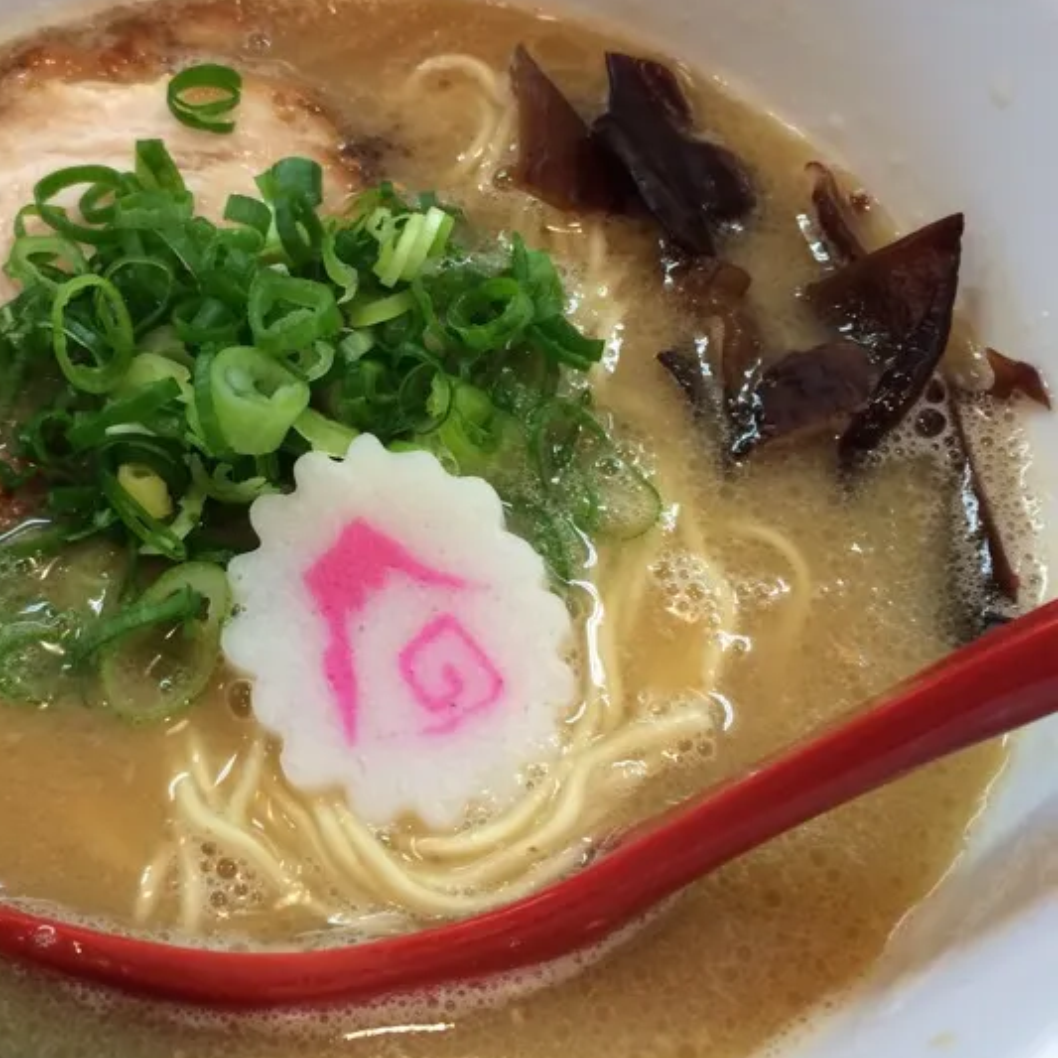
### how far is it the chopped green onion at (x=163, y=644) to the black fungus slice at (x=894, y=320)
Report lengths in inches. Format: JSON
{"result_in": 4.0}

### What depth does the camera see the chopped green onion at (x=163, y=644) at in inches? Format: JSON
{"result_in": 10.7}

### Give me the direct distance from the spot at pixel (x=812, y=24) to the spot at pixel (x=566, y=427). Report lengths in inches. Format: JSON
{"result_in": 2.7}

### Give me the range from the camera to the black fungus slice at (x=894, y=320). Report lengths in inches. Format: JSON
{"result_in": 11.5}

### how far apart the spot at pixel (x=566, y=606) and the spot at pixel (x=195, y=564)
Report lengths in inches. Format: JSON
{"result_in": 1.8}

